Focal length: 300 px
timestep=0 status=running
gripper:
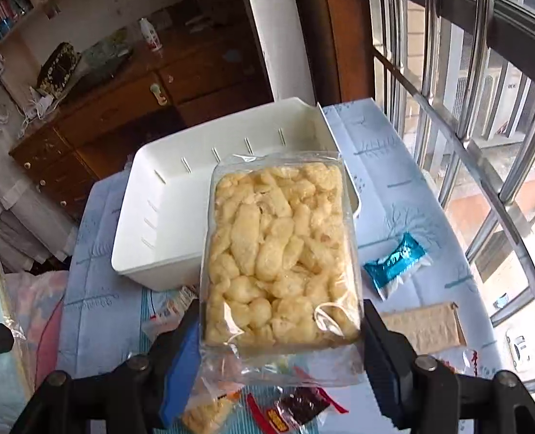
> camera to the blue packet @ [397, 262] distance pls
322mm
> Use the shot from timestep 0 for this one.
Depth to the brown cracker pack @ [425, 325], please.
278mm
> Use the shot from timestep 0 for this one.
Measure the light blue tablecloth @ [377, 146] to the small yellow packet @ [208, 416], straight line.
465mm
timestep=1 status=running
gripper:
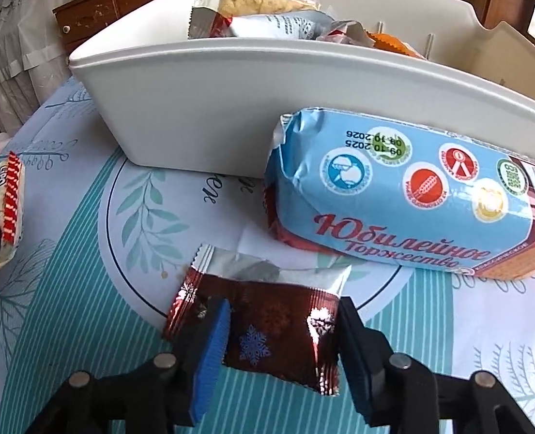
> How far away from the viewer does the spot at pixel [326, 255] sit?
143mm
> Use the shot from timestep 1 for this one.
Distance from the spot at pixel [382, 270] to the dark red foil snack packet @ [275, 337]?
65mm
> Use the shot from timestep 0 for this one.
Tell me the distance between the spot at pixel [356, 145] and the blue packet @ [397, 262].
231mm
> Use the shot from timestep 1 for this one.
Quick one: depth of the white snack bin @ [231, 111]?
128mm
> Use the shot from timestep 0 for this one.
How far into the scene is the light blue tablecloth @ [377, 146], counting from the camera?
461mm
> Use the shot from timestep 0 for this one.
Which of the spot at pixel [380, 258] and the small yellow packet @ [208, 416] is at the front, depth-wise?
the small yellow packet @ [208, 416]
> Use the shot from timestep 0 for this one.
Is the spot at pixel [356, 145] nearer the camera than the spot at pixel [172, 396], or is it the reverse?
the spot at pixel [172, 396]
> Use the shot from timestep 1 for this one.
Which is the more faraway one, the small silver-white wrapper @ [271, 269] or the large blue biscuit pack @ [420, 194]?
the small silver-white wrapper
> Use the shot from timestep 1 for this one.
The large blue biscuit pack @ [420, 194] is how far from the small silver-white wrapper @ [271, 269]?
69mm
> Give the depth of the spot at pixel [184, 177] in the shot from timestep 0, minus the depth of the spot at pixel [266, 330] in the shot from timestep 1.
426mm
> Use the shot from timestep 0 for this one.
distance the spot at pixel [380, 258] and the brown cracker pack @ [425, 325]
98mm
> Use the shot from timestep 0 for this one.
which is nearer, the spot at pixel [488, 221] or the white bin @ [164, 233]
the spot at pixel [488, 221]
